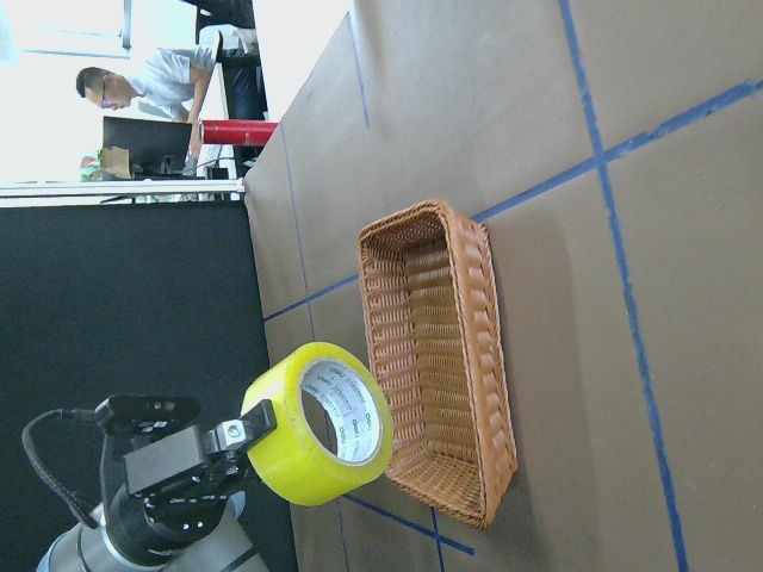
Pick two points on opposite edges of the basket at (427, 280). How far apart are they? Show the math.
Real span ≈ 34.8 cm
Edge pixels: (417, 204), (456, 519)
Apparent span = √((456 − 417)² + (519 − 204)²) = 317 px
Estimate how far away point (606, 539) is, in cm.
49.9
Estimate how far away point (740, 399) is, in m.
0.38
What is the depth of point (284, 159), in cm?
121.5
